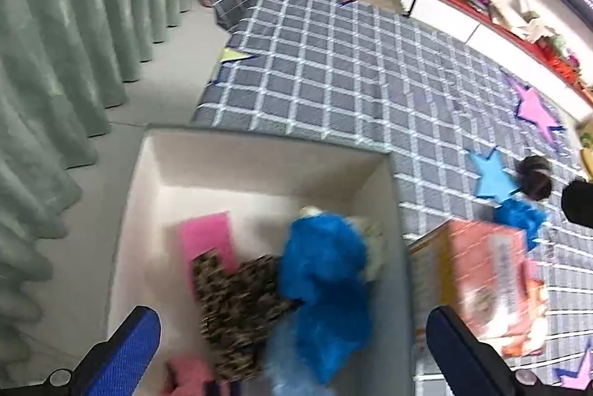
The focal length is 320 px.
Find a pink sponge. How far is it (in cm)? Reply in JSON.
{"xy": [205, 233], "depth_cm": 25.8}
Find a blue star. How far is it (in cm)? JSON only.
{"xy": [492, 174], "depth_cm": 40.2}
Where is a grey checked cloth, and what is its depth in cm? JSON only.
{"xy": [352, 73], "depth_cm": 40.8}
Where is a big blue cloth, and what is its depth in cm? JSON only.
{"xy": [327, 280], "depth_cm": 21.1}
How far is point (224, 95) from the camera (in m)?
0.344
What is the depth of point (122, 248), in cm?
18.3
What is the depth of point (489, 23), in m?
1.320
